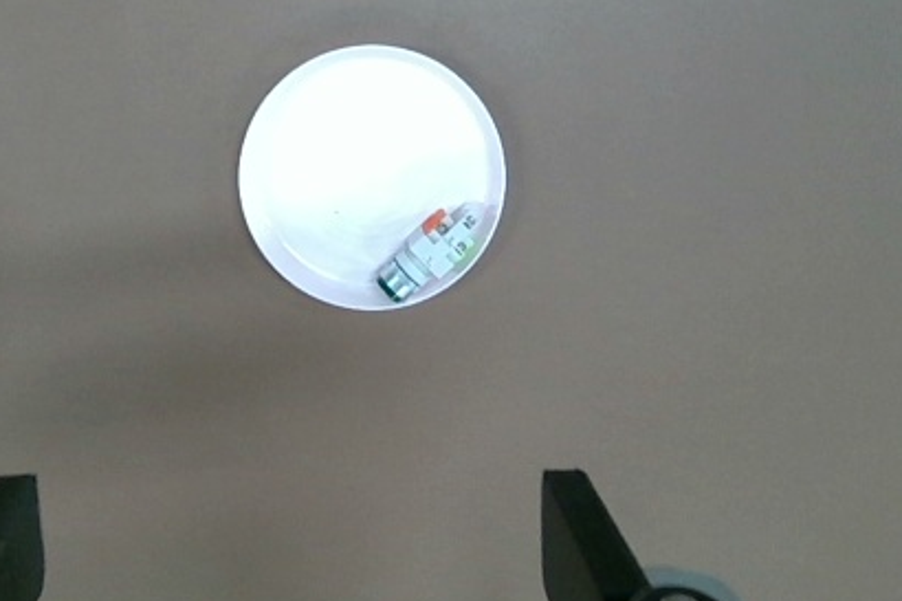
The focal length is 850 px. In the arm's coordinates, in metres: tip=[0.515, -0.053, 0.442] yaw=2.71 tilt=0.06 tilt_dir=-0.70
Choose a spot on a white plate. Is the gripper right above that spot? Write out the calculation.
White plate: pixel (370, 139)
Where the gripper would land: (361, 197)
Offset right in the picture ≈ 0.008 m
Offset up in the picture ≈ 0.041 m
Picture right, in the arm's axes = (cos(yaw), sin(yaw)) = (cos(2.71), sin(2.71)) = (-0.908, 0.418)
Picture up, in the arm's axes = (-sin(yaw), cos(yaw)) = (-0.418, -0.908)
Move = offset right × picture right + offset up × picture up = 0.008 × (-0.908, 0.418) + 0.041 × (-0.418, -0.908) = (-0.024, -0.034) m
New position = tip + move = (0.515, -0.053) + (-0.024, -0.034) = (0.491, -0.087) m
Length of the move = √((-0.024)² + (-0.034)²) = 0.042 m
Lined up (within 0.02 m)? 0.042 ≥ 0.02, so no
